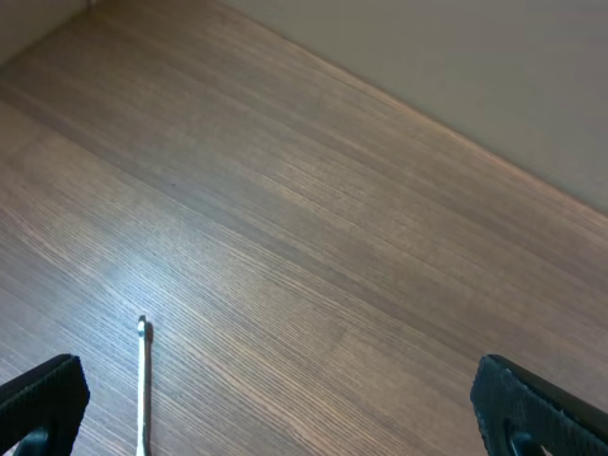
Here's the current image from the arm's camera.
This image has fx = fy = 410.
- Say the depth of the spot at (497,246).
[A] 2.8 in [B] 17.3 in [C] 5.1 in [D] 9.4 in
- [B] 17.3 in
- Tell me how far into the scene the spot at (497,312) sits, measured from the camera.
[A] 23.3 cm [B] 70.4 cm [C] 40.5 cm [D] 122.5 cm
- [C] 40.5 cm
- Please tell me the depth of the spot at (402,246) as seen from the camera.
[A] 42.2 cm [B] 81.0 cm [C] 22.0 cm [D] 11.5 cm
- [A] 42.2 cm
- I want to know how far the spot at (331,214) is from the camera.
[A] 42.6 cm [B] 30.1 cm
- [A] 42.6 cm
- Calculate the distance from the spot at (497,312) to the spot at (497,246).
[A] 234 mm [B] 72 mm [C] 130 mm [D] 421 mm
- [B] 72 mm
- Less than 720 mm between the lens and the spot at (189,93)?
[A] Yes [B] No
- [A] Yes
